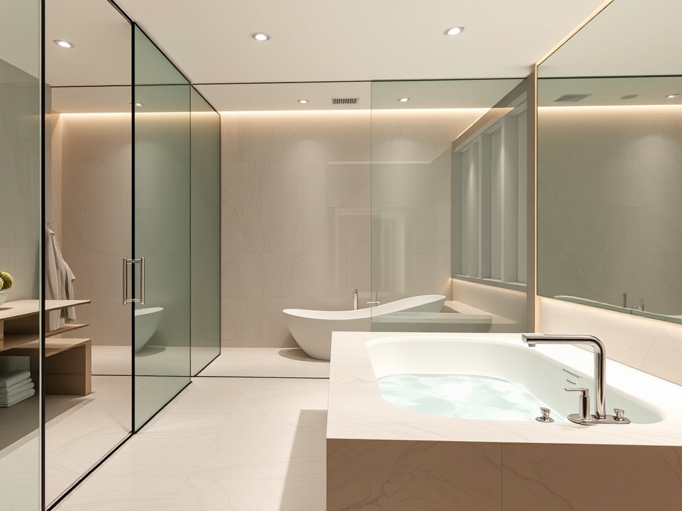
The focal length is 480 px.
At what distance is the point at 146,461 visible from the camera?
265cm

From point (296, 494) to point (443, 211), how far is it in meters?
2.48

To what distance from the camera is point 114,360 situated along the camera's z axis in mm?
4954

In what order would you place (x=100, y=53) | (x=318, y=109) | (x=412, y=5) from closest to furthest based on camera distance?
(x=412, y=5) → (x=100, y=53) → (x=318, y=109)

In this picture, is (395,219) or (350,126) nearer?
(395,219)

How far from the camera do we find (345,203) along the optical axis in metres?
5.44

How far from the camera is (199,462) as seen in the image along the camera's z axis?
104 inches

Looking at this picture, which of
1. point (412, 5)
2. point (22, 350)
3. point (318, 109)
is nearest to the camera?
point (22, 350)

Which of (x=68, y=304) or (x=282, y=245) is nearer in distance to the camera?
(x=68, y=304)

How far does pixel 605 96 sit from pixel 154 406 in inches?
137

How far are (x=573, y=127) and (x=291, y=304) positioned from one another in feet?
11.2

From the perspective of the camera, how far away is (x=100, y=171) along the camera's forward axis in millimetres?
5396

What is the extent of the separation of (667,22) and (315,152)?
12.0 feet

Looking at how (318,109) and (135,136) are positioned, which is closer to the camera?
(135,136)

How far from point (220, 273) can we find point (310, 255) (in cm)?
106

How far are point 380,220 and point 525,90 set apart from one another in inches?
61.3

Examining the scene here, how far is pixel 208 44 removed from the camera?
134 inches

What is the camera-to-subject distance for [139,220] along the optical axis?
310 cm

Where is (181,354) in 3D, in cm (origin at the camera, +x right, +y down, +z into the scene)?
(-135, 84, 399)

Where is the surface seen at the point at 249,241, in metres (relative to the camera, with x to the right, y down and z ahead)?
(-1.06, -0.16, 5.45)

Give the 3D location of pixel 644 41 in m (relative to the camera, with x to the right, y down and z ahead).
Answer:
(1.48, -1.05, 2.43)

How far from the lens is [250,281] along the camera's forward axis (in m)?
5.46

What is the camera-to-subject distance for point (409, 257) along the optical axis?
4.00 meters
